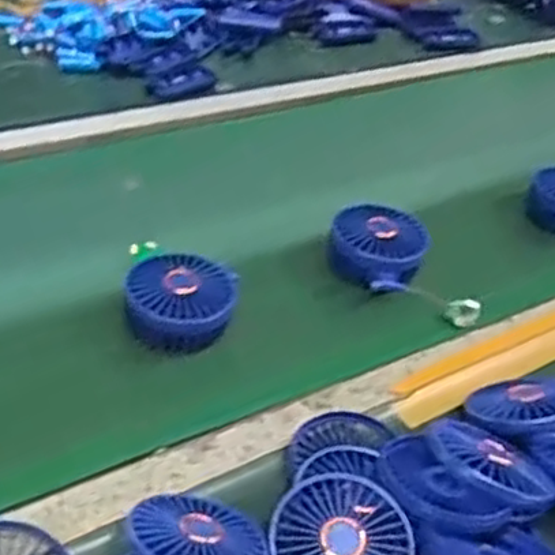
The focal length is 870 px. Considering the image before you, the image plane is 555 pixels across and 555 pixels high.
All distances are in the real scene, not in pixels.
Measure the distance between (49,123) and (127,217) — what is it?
5.34 inches

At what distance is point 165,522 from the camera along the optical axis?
1.700 feet

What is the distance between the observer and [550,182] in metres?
0.897

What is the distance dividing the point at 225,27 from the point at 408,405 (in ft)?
2.009

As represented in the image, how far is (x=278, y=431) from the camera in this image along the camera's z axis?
2.089 feet

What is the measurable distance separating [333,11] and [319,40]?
2.02 inches

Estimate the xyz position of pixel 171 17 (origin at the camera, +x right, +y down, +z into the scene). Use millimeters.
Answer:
(-134, -327, 1083)

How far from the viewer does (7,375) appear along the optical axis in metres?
0.768

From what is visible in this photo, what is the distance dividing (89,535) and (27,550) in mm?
39

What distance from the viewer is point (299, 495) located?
0.555 meters

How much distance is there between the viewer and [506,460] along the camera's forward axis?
0.582 m

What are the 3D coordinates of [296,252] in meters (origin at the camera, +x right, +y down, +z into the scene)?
(0.019, -0.025, 0.889)

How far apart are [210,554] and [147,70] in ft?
2.113

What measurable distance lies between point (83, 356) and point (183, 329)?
0.190 metres

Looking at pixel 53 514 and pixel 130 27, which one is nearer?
pixel 53 514

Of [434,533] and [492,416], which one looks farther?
[492,416]

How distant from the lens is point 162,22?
1.067 metres

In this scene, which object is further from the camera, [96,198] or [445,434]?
[96,198]

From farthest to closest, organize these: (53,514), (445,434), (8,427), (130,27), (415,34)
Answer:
(415,34) → (130,27) → (8,427) → (445,434) → (53,514)

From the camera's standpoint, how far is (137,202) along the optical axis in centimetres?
86.8

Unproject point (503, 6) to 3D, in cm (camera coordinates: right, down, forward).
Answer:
(34.4, -41.5, 136.0)

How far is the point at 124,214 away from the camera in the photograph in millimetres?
858

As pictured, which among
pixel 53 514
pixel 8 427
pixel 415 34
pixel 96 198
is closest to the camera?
pixel 53 514
